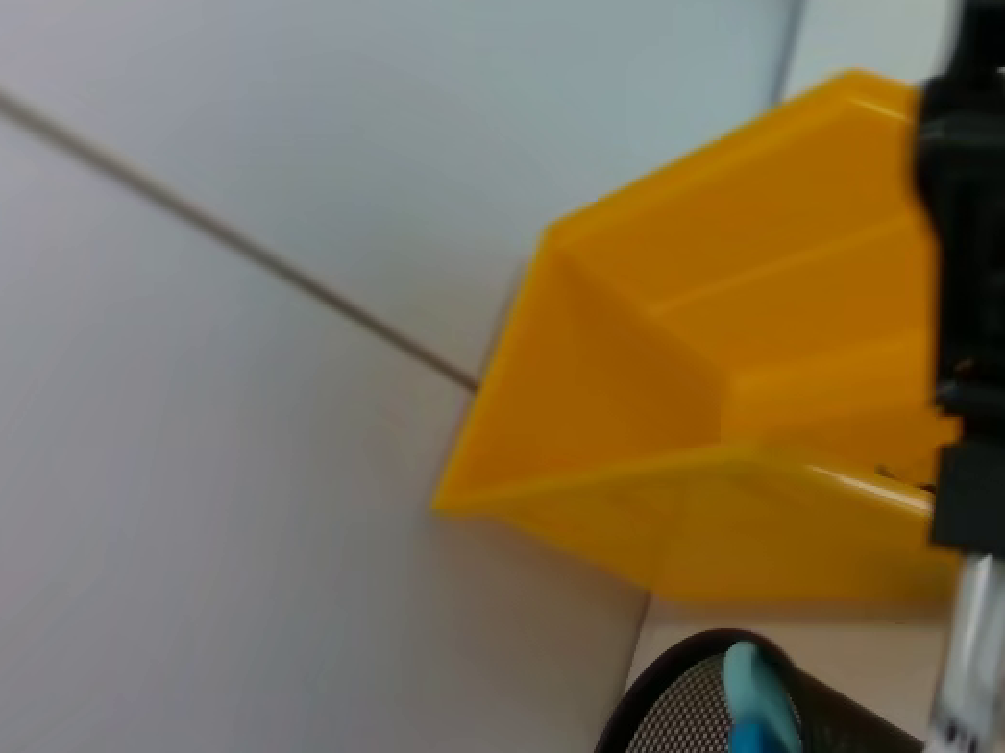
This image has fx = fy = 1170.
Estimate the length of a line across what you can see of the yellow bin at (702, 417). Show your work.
True size ≈ 18.6 cm
Edge pixels: (691, 600), (701, 148)
Apparent size = √((701 - 691)² + (600 - 148)²) = 452 px
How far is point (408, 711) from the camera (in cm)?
44.8
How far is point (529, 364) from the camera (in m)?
0.496
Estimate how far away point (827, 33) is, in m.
0.681
